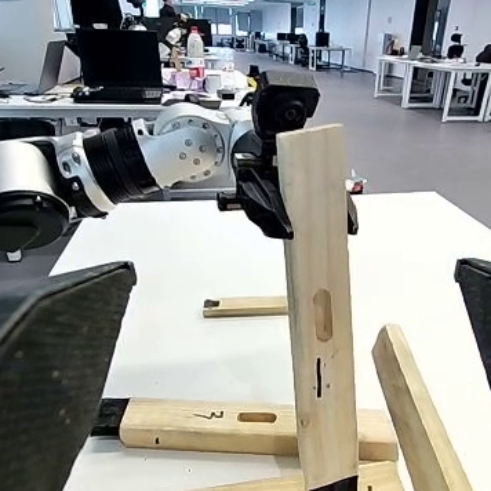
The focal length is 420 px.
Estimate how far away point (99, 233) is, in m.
0.711
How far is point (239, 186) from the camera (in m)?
0.279
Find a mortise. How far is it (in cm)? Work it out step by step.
Position in the image: (320, 298)
Edge pixels: (321, 290), (324, 341)
Size in pixels = √((324 − 321)² + (341 − 290)²) = 51 px
Physical size ≈ 3.1 cm
Depth = focal length × physical size ÷ size in pixels = 420 × 3.1 ÷ 51 = 25.5 cm
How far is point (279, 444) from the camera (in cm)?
33.1
